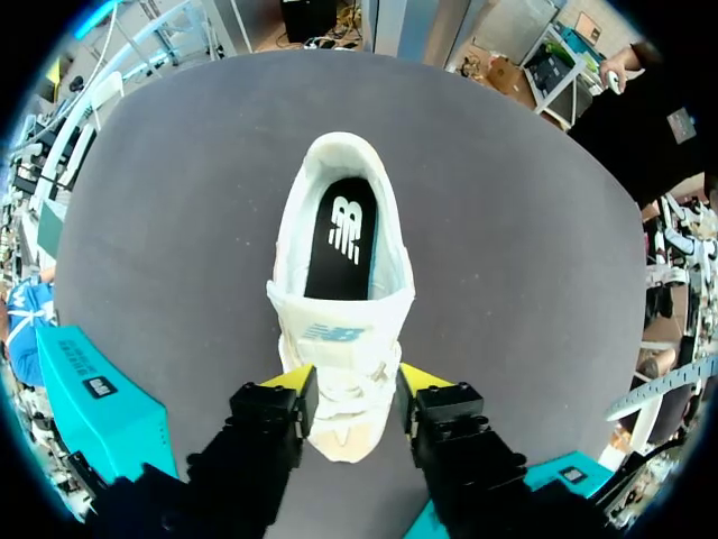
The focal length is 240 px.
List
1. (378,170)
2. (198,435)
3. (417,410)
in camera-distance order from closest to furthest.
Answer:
(417,410)
(378,170)
(198,435)

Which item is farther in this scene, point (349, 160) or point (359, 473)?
point (359, 473)

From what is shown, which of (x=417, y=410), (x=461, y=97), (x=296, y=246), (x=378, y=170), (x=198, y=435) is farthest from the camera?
(x=461, y=97)

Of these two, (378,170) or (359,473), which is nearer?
(378,170)

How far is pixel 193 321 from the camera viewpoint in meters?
0.238

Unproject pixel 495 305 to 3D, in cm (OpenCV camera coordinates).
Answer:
(16.3, 3.7, 24.5)

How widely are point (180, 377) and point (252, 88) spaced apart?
0.451 meters

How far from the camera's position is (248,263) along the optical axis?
246 millimetres

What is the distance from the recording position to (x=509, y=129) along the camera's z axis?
10.71 inches

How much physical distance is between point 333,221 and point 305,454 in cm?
27.0

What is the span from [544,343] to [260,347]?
363 mm

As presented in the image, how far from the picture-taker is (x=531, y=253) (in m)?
0.252

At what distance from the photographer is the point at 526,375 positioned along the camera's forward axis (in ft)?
0.776

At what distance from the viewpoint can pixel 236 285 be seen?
24.3 cm

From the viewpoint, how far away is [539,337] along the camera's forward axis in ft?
0.793

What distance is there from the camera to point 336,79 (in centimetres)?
27.4

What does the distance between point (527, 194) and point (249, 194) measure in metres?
0.373

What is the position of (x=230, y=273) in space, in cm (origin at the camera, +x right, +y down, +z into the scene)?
(-14.5, -0.2, 24.4)

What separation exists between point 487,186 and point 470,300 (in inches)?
5.87

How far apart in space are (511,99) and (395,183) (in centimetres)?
33.3

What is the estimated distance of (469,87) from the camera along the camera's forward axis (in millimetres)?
279

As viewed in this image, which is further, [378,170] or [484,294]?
[484,294]

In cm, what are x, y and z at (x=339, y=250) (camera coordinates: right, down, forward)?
(-1.6, -2.1, 20.8)
